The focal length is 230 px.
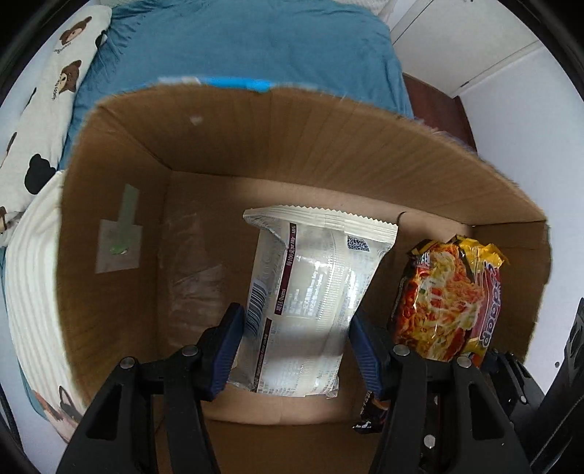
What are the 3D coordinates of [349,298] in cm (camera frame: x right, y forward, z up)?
(2.5, 9.4, -2.2)

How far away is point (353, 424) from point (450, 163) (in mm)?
251

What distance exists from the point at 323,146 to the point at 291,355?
0.351 ft

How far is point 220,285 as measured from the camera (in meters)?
0.171

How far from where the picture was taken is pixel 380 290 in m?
0.188

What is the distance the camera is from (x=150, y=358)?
14.3 cm

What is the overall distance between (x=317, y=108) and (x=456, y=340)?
0.522 ft

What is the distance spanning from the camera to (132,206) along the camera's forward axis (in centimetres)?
11.5

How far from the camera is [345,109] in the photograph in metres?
0.078

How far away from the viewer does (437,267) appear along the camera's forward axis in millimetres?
129

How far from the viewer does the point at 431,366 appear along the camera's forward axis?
0.212 ft

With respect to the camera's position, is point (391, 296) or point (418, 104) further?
point (418, 104)

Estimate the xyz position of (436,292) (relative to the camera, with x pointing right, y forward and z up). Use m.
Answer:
(0.097, 0.125, -0.029)

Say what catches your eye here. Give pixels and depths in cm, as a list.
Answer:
- open cardboard box (109, 291): 10.0 cm
- silvery crinkled noodle packet (310, 291): 9.0 cm

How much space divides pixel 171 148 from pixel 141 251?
0.246ft

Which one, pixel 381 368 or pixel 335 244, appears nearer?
pixel 381 368

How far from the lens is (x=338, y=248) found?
0.299 ft
